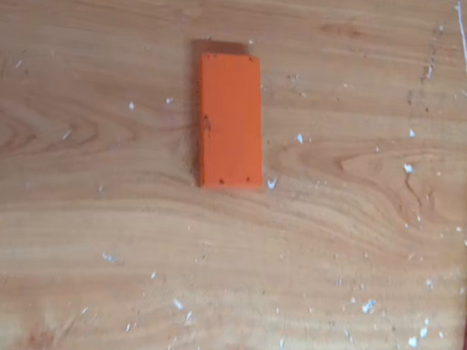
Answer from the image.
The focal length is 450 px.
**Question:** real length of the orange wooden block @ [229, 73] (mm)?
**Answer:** It measures roughly 60 millimetres.

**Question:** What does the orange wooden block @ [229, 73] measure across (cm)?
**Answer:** Approximately 2.9 centimetres.

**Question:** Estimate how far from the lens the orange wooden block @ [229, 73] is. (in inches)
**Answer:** Looks like 8.6 inches.

